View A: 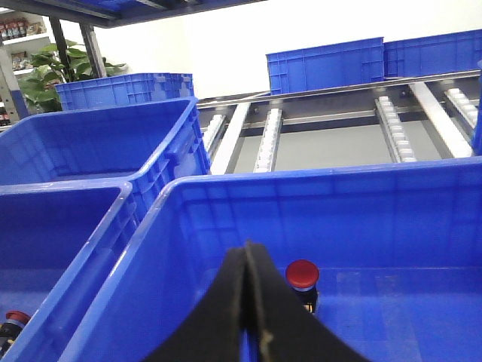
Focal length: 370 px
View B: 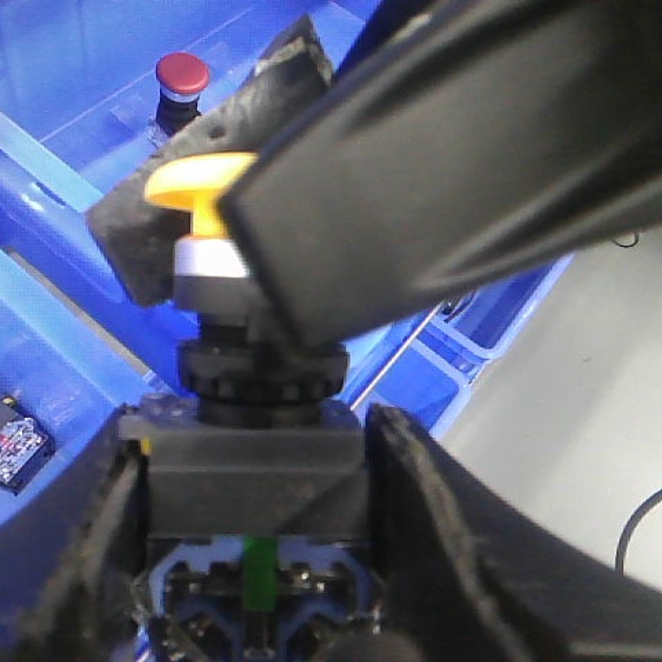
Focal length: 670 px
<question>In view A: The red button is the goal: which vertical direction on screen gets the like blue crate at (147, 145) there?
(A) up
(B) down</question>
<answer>(B) down</answer>
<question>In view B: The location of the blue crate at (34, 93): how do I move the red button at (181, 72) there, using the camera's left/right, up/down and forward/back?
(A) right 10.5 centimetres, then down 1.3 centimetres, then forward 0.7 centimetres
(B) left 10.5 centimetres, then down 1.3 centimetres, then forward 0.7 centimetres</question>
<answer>(B) left 10.5 centimetres, then down 1.3 centimetres, then forward 0.7 centimetres</answer>
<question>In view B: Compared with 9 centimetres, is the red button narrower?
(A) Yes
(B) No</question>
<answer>(A) Yes</answer>
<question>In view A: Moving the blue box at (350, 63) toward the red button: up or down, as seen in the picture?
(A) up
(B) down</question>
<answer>(B) down</answer>
